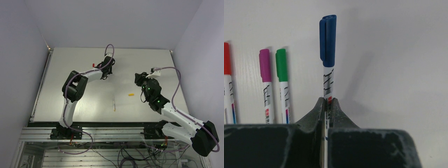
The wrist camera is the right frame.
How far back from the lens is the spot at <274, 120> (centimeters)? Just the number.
17.9
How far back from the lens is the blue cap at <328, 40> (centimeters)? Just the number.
11.4
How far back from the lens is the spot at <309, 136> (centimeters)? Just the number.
6.9
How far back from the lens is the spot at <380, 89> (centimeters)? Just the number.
18.7
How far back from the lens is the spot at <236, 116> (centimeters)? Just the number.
17.8
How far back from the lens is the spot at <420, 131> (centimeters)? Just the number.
18.6
